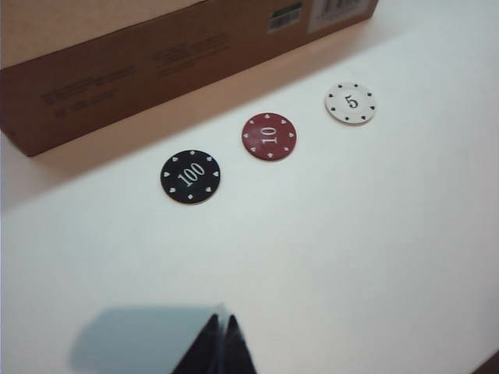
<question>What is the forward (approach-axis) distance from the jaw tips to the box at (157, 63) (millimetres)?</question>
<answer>Approx. 170 mm.</answer>
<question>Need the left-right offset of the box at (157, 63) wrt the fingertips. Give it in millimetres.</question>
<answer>Just about 55 mm left.</answer>
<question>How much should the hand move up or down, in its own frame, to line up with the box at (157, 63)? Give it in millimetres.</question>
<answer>You'd move 39 mm up.</answer>
